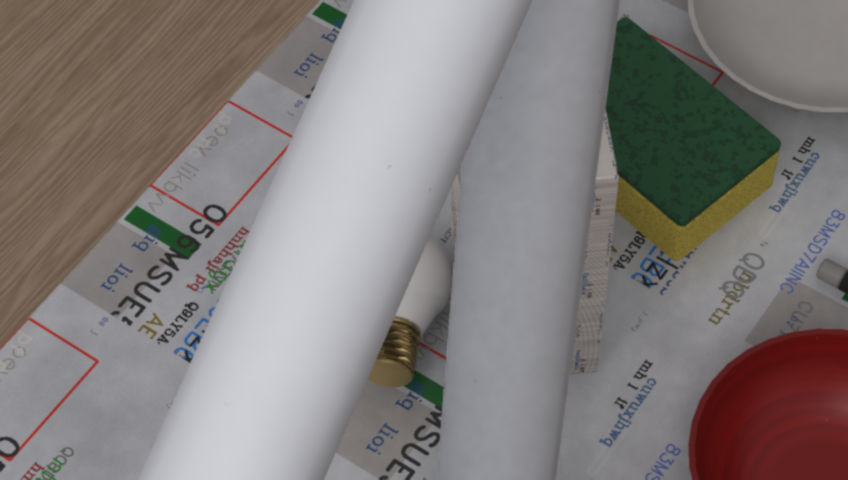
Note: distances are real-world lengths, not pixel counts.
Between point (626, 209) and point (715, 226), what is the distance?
4.6cm

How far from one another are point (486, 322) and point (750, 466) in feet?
1.079

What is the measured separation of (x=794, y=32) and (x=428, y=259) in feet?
0.878

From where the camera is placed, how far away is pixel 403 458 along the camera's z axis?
1057mm

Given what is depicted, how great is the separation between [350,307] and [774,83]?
0.649 meters

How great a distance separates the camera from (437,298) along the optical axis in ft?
3.514

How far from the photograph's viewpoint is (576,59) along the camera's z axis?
0.679 meters

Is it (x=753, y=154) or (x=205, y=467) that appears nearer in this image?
(x=205, y=467)

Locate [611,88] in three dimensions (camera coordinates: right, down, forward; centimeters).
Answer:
(9.7, -7.9, 113.2)

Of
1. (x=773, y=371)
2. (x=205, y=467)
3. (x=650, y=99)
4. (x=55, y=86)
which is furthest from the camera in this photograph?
(x=55, y=86)

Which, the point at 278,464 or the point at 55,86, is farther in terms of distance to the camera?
the point at 55,86

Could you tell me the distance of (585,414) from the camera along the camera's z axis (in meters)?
1.070

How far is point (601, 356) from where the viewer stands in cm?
108.8

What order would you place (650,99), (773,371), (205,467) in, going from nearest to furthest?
(205,467) < (773,371) < (650,99)

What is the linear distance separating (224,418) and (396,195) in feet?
0.241

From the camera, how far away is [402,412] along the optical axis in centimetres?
107.2

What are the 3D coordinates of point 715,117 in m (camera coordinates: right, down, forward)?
(0.150, -0.063, 1.121)

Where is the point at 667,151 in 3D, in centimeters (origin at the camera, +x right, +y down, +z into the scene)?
(12.4, -4.5, 110.9)

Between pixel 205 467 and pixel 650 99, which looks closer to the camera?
pixel 205 467

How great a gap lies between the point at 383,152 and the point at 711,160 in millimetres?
558

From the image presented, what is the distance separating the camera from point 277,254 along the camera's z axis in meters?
0.568

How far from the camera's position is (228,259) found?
1122 mm

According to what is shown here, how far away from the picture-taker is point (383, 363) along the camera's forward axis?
3.437ft
